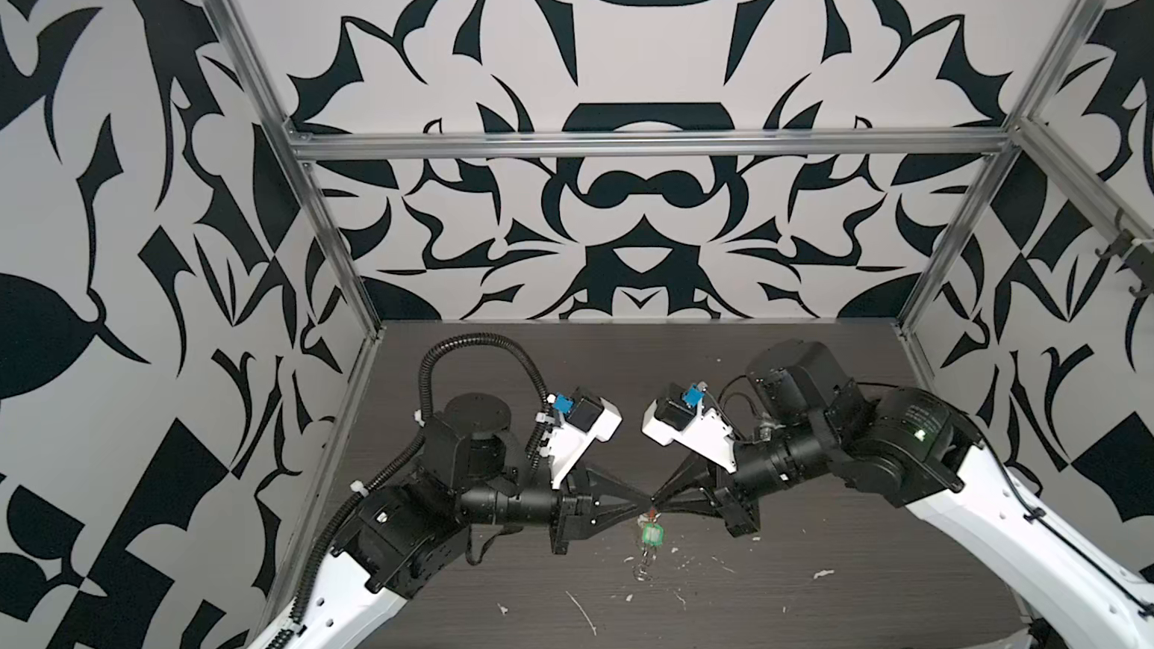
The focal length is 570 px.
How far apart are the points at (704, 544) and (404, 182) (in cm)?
81.9
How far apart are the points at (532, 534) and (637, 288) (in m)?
0.569
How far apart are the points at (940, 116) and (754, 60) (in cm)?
33.8
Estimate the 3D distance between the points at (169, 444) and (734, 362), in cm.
95.1
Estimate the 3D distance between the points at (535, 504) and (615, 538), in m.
0.428
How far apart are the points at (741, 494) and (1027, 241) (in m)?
0.764
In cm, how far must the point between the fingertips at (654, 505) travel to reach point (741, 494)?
10.1
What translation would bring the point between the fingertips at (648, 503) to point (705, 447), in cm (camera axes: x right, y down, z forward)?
4.8, -6.5, -6.7
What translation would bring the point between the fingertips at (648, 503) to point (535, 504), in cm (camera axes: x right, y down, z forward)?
-10.8, -1.1, -5.4
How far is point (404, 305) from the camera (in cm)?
123.3
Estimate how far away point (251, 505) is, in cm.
89.2
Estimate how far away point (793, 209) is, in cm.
107.5
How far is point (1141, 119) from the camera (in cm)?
72.8
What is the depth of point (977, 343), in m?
1.052
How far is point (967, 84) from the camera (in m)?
0.897
